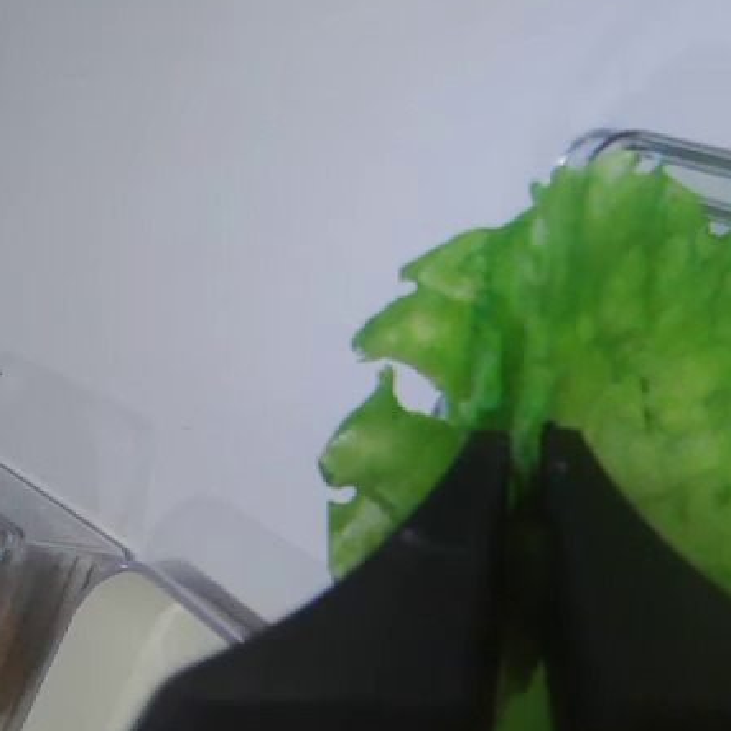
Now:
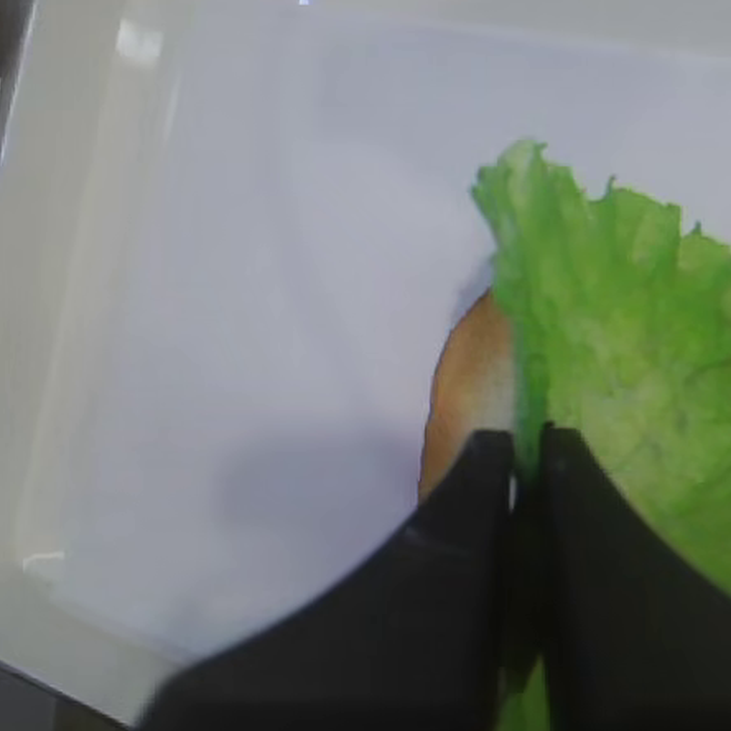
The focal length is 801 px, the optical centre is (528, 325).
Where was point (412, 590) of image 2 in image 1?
on the gripper
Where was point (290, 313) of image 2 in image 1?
out of view
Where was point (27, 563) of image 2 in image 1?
out of view
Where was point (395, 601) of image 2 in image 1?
on the gripper
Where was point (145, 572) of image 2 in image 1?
out of view
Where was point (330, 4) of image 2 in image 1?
out of view
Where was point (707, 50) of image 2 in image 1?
out of view
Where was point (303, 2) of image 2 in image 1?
out of view
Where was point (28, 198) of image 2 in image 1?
out of view
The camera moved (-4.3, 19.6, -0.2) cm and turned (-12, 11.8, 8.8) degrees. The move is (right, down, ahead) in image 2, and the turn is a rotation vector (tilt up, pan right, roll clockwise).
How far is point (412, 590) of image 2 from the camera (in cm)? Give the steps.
Match in image 1: it moves with the camera, so can't triangulate
Depth by eye ≈ 7.3 cm
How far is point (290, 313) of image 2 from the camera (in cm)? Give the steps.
Match in image 1: out of view, so can't triangulate
Depth by eye ≈ 23.8 cm
